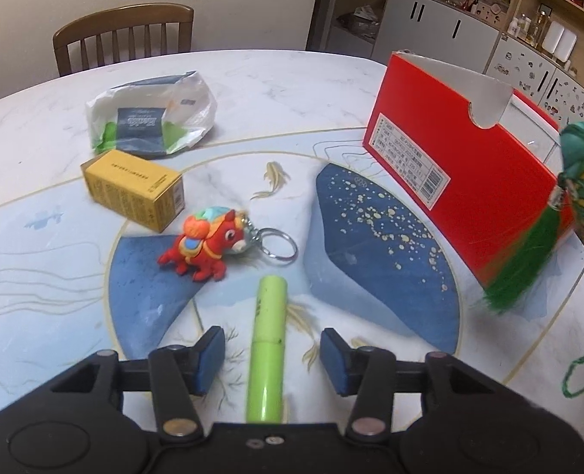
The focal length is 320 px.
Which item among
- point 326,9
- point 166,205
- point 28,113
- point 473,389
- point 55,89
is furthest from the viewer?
point 326,9

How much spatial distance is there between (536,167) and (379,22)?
8.953 feet

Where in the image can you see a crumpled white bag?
(154,114)

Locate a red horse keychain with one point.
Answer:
(208, 245)

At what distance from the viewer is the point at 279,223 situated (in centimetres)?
22.9

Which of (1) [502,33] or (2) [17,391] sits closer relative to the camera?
(2) [17,391]

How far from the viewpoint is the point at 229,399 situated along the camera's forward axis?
0.143 m

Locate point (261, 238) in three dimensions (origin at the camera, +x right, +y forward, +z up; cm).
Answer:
(-2.1, 21.6, -0.1)

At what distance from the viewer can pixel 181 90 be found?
0.234 metres

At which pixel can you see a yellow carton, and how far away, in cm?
[135, 188], 18.5 cm

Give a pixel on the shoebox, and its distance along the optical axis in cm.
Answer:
(454, 148), 22.4 cm

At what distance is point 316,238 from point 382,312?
0.226 feet

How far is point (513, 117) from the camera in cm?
37.8

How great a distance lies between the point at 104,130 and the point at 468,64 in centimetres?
219.8

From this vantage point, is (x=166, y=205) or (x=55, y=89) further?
(x=55, y=89)

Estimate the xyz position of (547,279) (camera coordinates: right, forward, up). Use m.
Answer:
(0.267, 0.252, -0.038)

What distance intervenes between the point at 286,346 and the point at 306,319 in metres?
0.022

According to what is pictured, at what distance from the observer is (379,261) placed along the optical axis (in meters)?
0.223

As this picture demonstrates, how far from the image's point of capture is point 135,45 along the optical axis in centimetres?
82.3

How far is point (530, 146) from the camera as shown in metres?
0.365

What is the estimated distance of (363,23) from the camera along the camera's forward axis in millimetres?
2281

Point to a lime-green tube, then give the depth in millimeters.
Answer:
[267, 346], 151 millimeters
